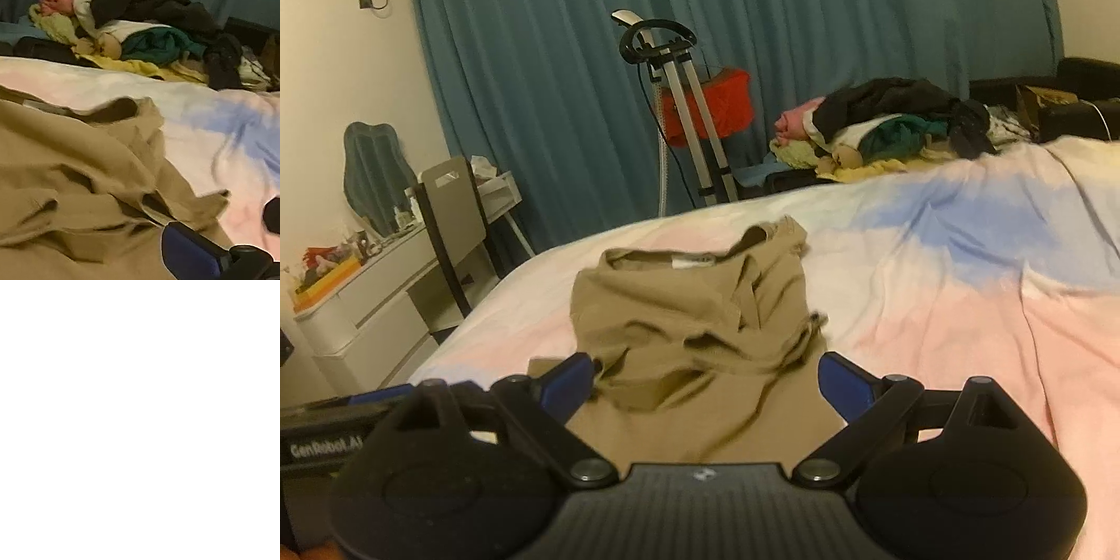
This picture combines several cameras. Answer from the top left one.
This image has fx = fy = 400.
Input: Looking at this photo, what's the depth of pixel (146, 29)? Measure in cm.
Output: The camera is 128.3 cm from pixel (146, 29).
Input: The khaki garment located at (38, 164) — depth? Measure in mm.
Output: It's about 346 mm away.
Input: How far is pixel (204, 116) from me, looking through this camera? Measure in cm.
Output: Maybe 62.2 cm.
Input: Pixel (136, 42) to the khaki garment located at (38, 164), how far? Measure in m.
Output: It comes to 1.017 m.
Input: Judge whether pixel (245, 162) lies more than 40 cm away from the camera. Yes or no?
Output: Yes.
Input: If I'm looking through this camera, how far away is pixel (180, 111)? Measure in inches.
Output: That's 24.0 in.
